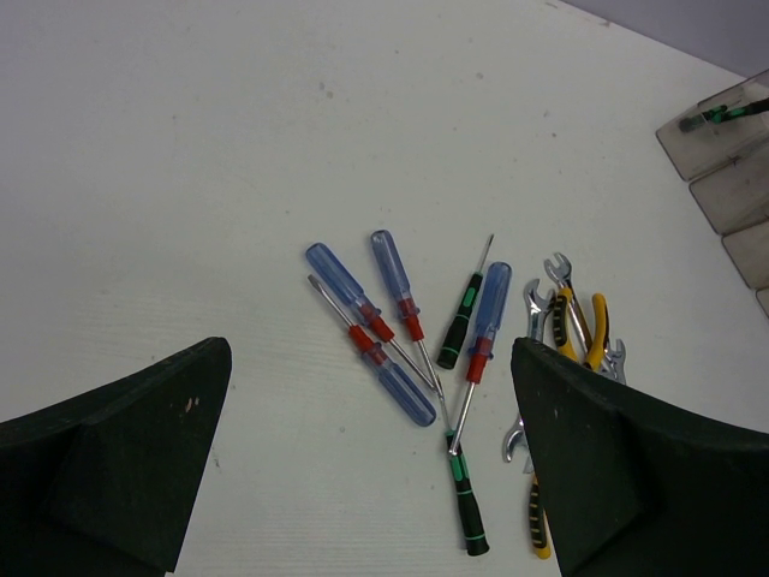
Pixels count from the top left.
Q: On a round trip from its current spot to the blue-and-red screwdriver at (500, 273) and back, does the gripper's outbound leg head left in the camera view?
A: no
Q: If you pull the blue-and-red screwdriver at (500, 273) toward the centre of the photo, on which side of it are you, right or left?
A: left
